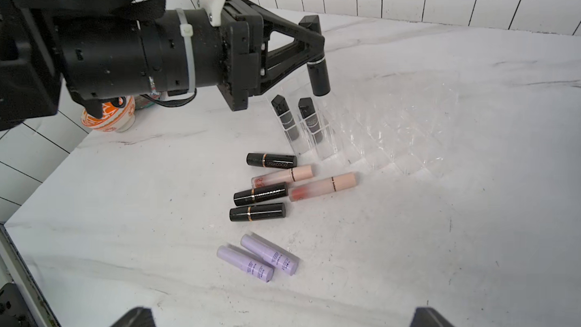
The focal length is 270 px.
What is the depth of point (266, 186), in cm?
39.7
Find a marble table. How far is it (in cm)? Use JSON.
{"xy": [473, 261], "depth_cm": 28.9}
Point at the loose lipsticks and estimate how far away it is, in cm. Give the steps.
Location: (260, 193)
Edges: (233, 200), (288, 188)
Apparent size = √((288 − 233)² + (200 − 188)²) = 56 px
Actual size ≈ 8.2 cm
Distance = focal length × actual size ÷ apparent size = 270 × 8.2 ÷ 56 = 39.5 cm
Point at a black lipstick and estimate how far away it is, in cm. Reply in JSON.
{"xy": [319, 78], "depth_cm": 28.2}
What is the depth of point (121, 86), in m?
0.195
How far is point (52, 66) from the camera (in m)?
0.173
